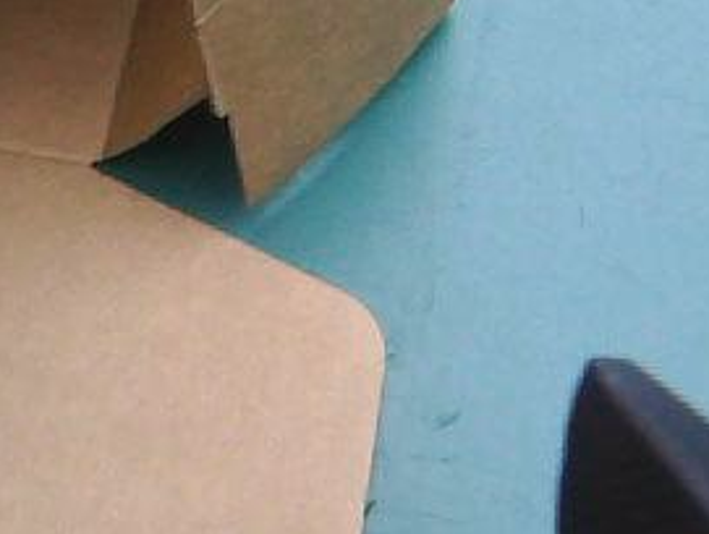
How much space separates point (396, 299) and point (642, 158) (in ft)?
0.29

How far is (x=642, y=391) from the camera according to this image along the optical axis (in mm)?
116

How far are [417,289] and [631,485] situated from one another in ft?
0.91

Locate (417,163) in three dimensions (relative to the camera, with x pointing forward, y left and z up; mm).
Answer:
(397, -19, 31)

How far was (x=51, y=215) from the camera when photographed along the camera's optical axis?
38.5cm

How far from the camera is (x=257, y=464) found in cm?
36.6

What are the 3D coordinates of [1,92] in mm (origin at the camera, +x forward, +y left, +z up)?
(394, 111, 54)

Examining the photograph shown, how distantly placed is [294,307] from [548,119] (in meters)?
0.10

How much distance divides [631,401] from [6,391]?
284mm

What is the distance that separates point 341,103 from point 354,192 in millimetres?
29

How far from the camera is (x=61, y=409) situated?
1.207 ft

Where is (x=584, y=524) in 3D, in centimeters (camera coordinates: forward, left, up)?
(12.1, -2.0, -2.2)

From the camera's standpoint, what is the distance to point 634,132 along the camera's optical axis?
403 mm

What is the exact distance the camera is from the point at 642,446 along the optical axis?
0.11 m

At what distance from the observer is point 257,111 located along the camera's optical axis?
13.31 inches

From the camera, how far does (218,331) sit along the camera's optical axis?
37.7 cm

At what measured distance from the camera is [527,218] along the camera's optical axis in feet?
1.29

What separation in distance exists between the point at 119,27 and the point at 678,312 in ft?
0.62
